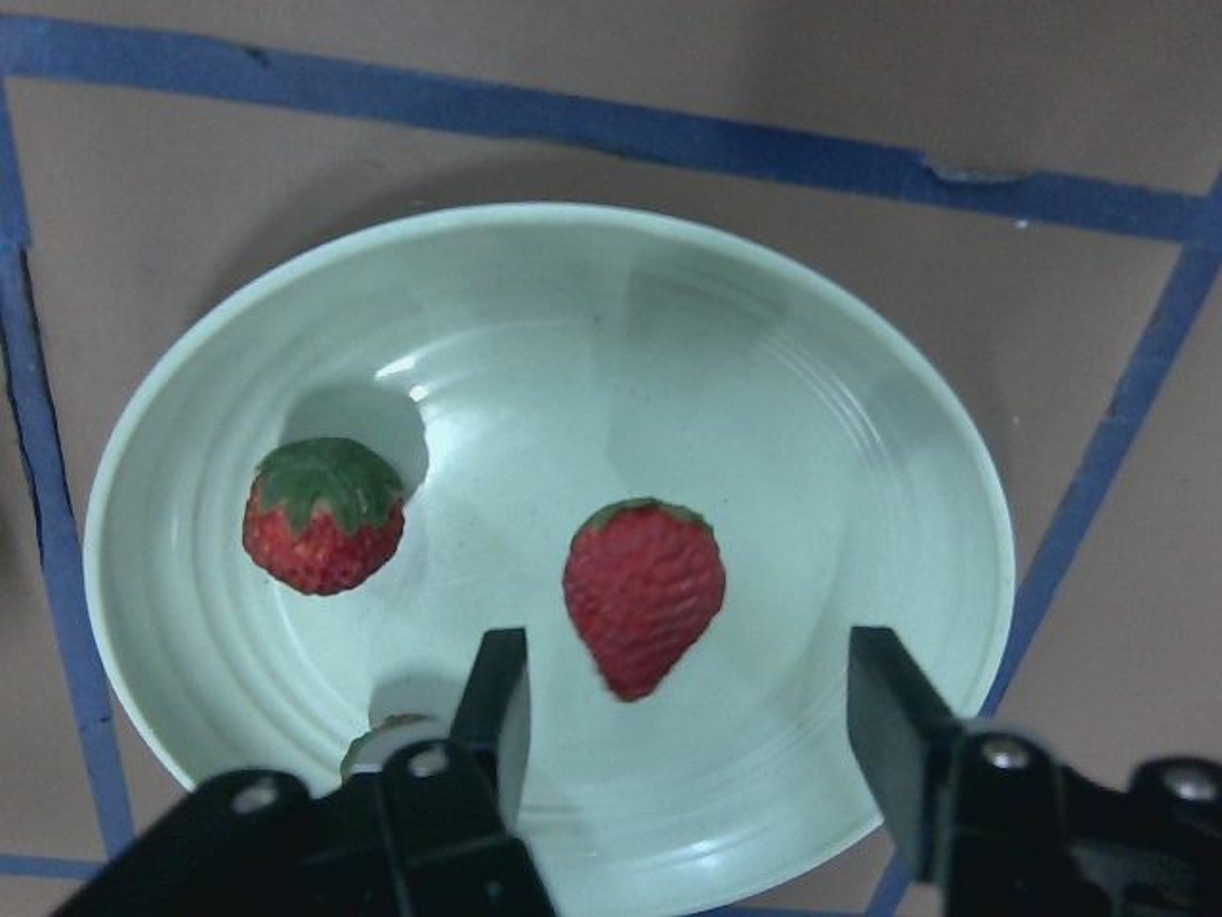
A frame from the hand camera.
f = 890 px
<question>Taking depth into account, what's the distance between the plate @ (x=548, y=362) and the small red strawberry @ (x=642, y=568)?
[A] 47 mm
[B] 97 mm</question>
<answer>A</answer>
<question>Tell me the width of the small red strawberry @ (x=642, y=568) in the real world.
[A] 55 mm
[B] 16 mm
[C] 37 mm
[D] 24 mm</question>
<answer>C</answer>
